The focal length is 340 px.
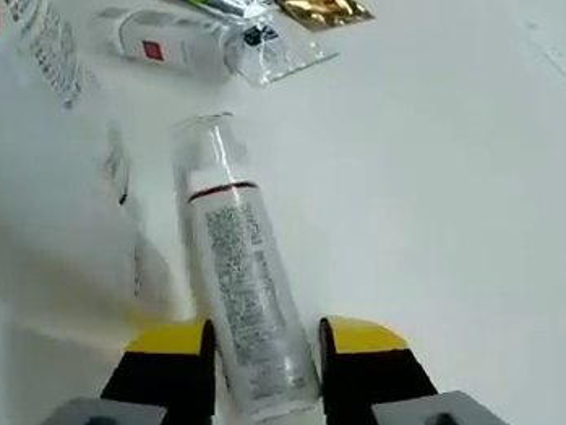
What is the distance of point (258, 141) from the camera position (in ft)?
0.57

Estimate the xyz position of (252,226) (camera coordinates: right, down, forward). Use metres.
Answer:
(-0.011, 0.005, 0.123)

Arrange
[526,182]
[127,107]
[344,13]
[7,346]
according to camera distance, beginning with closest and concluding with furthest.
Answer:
[7,346]
[526,182]
[127,107]
[344,13]

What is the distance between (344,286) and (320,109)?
9.9 cm

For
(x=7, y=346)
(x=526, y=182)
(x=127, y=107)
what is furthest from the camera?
(x=127, y=107)

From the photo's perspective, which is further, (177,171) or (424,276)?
(177,171)

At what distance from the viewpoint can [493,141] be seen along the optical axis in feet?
0.57

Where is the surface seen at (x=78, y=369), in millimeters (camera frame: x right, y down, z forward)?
(-85, 70, 117)

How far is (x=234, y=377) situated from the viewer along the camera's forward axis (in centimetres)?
10.3

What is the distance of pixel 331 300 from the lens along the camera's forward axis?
0.446 feet

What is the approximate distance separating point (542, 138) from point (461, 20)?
13.7cm

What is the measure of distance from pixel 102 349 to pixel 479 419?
0.442ft

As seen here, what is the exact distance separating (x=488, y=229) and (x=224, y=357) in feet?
0.44

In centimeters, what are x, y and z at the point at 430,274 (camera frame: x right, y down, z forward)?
(6.5, 2.9, 14.0)

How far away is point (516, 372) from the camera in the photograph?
11.6 cm

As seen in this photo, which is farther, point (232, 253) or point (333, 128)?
point (333, 128)

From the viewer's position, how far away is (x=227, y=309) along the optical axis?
0.364 feet

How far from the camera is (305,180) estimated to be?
0.16m

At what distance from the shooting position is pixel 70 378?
0.376 feet

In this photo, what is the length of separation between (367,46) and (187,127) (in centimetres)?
13.6

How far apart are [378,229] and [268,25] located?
0.17m

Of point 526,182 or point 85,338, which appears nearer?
point 85,338

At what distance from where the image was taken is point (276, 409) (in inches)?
3.83
